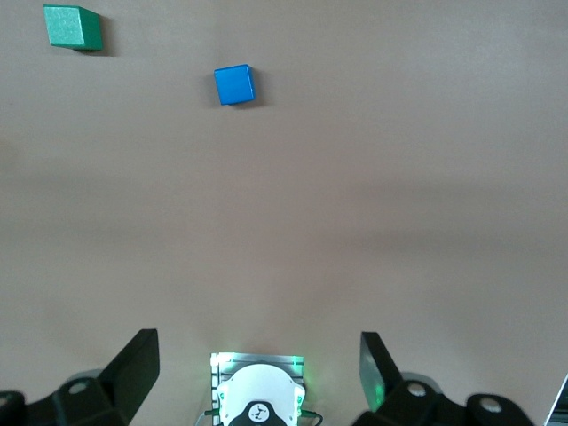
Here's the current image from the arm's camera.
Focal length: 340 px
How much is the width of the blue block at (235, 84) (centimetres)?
Just about 5.3 cm.
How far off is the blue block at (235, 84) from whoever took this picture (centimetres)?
It's about 49.3 cm away.
